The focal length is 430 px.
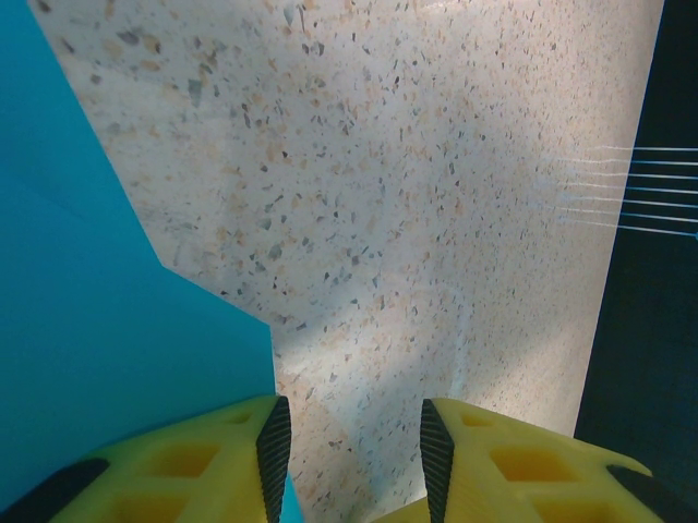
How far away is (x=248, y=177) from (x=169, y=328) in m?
0.032

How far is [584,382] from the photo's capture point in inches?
22.01

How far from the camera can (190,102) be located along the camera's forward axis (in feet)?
0.236

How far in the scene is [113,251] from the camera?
0.063 meters

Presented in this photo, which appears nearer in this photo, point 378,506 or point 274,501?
point 274,501

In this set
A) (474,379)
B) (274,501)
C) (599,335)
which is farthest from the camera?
(599,335)

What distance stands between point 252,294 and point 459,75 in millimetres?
105

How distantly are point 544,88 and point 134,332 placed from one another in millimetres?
224

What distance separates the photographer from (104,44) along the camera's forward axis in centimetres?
6.0

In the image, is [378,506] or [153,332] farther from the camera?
[378,506]

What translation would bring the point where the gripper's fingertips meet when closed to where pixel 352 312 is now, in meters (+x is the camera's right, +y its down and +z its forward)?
(0.000, -0.020, 0.027)

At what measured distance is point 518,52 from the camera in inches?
7.09

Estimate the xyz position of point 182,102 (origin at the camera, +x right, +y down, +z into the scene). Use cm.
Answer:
(-2.8, -2.7, 7.1)

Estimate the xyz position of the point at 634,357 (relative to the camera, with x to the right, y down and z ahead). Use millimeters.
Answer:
(396, 135, 584)

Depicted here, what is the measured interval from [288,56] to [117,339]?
0.062 meters

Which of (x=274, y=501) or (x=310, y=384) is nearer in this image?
(x=274, y=501)

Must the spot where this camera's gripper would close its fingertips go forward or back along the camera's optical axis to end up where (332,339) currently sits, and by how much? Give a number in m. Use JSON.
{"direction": "forward", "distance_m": 0.021}

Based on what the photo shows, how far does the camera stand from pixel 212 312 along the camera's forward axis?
0.081 metres

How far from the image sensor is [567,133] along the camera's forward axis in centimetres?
26.8

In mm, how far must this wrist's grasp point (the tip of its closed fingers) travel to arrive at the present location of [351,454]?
48

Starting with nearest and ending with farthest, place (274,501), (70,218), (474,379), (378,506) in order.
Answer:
(70,218) → (274,501) → (378,506) → (474,379)

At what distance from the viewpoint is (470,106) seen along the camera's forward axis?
0.154 meters

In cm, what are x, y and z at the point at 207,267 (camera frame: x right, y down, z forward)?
(-2.7, 0.1, 8.0)

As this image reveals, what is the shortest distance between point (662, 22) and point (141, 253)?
2.380 feet

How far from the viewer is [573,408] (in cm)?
52.0

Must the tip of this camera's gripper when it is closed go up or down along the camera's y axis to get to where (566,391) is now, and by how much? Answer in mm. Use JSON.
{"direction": "down", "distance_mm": 108}
